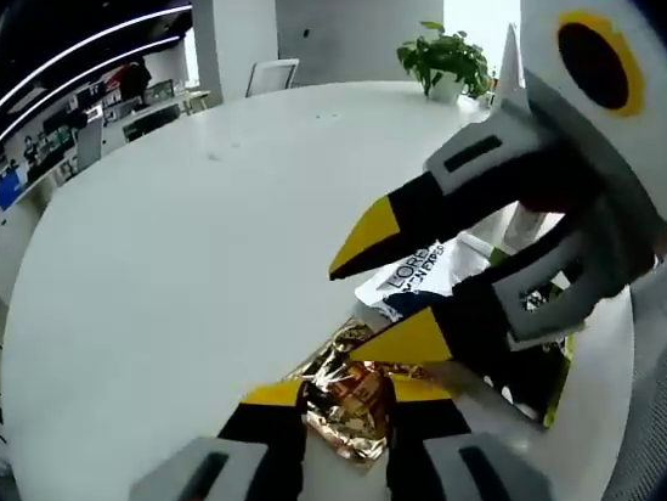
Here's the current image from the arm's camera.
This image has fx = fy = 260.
How far away from the viewer does point (202, 106) sit (mm)?
1927 millimeters

Work out how far the gold sachet at (350, 412) is from the camera's viewpoint. In mm, please.
108 millimeters

Would you say the white desk at (180, 252) is behind point (436, 446), depth-wise, from the camera's view? Reply YES or NO.
YES

What is the depth value of point (327, 94) (mm)?
762 millimeters

Distance from camera to point (346, 44) minus distance to point (519, 287): what is it (mm)?
2145 millimeters

From this vantage point, how far off is point (433, 68) (mm)?
701 millimeters

